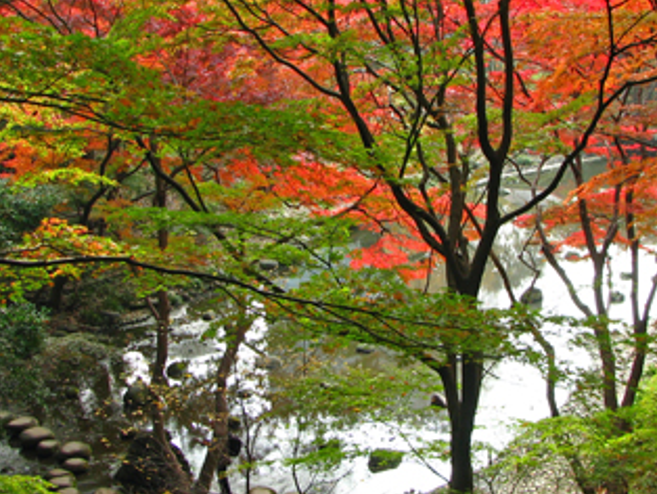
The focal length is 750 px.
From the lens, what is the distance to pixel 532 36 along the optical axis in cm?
653

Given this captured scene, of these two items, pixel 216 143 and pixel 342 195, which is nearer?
pixel 216 143

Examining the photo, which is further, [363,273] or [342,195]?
[342,195]

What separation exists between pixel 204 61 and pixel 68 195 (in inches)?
157

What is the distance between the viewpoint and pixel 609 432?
5.76 meters

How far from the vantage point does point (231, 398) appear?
1008 cm

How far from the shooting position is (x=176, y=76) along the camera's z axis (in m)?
9.69

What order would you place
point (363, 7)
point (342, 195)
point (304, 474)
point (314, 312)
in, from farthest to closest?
point (304, 474) > point (342, 195) > point (363, 7) > point (314, 312)

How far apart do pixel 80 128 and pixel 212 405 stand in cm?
703

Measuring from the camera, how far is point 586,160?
3135cm

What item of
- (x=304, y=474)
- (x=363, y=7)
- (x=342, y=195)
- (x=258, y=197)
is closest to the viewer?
(x=363, y=7)

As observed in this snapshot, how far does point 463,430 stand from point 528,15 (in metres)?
3.66

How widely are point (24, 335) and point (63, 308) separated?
6.46m

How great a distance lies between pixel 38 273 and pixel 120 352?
8.94 meters

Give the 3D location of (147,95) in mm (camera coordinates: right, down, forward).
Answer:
(-958, -807, 4017)

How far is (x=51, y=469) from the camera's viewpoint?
11.8m

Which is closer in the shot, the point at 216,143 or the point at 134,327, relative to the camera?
the point at 216,143

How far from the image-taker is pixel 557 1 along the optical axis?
27.1 ft

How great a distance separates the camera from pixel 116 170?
11.3 metres

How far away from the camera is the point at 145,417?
1251cm

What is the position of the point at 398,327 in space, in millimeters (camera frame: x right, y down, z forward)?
(400, 455, 4247)

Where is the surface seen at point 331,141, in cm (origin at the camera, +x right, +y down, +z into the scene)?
(2, -69, 485)

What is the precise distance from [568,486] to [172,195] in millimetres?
9645
